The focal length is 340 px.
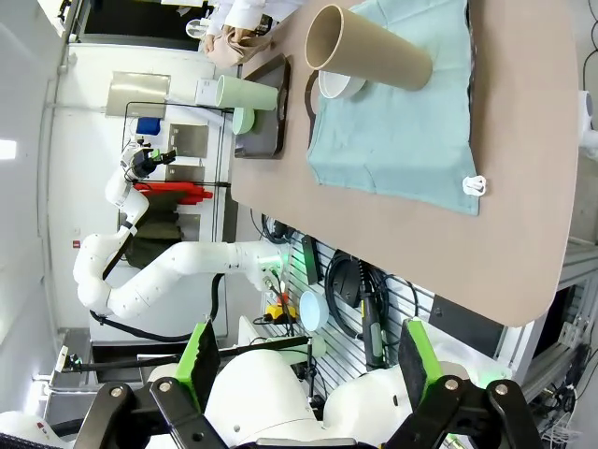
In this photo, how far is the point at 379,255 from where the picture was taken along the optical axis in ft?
1.752

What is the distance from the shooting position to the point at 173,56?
151.95 inches

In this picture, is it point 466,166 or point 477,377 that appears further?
point 477,377

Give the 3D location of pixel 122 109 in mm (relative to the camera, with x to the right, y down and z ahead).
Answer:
(-2352, -1593, 3780)

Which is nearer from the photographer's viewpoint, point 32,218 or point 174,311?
point 32,218

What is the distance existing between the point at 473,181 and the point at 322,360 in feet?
2.492

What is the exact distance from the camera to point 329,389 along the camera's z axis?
36.27 inches

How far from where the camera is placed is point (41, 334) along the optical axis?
3354mm

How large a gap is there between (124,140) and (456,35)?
445.0cm

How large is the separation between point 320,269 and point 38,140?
4.085 metres

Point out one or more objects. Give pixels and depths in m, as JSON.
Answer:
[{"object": "mat", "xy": [403, 131], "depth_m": 0.466}]

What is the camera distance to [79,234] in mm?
3907

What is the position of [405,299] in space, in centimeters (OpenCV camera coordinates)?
(21.1, 14.0, 67.6)

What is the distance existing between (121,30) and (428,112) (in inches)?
185.39

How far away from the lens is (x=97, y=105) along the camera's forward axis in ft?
11.886

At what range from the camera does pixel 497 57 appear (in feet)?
1.052

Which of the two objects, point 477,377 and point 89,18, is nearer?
point 477,377

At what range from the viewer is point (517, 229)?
0.321 metres
